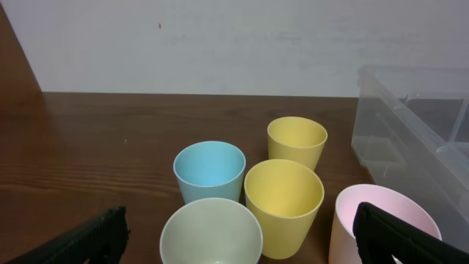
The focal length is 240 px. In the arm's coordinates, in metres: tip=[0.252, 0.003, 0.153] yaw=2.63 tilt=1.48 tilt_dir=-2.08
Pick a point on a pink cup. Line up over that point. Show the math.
Pink cup: at (375, 194)
Going straight down, the gripper lands: below the picture
Gap right in the picture ~ 0.136 m
Gap up in the picture ~ 0.099 m
Picture right, in the arm's axes = (cos(yaw), sin(yaw)) = (cos(2.63), sin(2.63)) = (-0.872, 0.490)
Picture up, in the arm's axes = (-sin(yaw), cos(yaw)) = (-0.490, -0.872)
Move = gap right * picture right + gap up * picture up = 0.136 * (-0.872, 0.490) + 0.099 * (-0.490, -0.872) = (-0.167, -0.020) m
Goal = tip + move = (0.252, 0.003) + (-0.167, -0.020) = (0.085, -0.017) m
Length of the move = sqrt((-0.167)**2 + (-0.020)**2) = 0.168 m
Lined up before moving (within 0.02 m)? 0.168 >= 0.02, so no
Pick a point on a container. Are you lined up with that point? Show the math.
Container: at (411, 136)
Going straight down, the gripper lands: below the picture
Gap right in the picture ~ 0.167 m
Gap up in the picture ~ 0.126 m
Picture right, in the arm's axes = (cos(yaw), sin(yaw)) = (cos(2.63), sin(2.63)) = (-0.872, 0.490)
Picture up, in the arm's axes = (-sin(yaw), cos(yaw)) = (-0.490, -0.872)
Move = gap right * picture right + gap up * picture up = 0.167 * (-0.872, 0.490) + 0.126 * (-0.490, -0.872) = (-0.207, -0.028) m
Goal = tip + move = (0.252, 0.003) + (-0.207, -0.028) = (0.045, -0.025) m
Length of the move = sqrt((-0.207)**2 + (-0.028)**2) = 0.209 m
Lined up (within 0.02 m)? 0.209 >= 0.02, so no
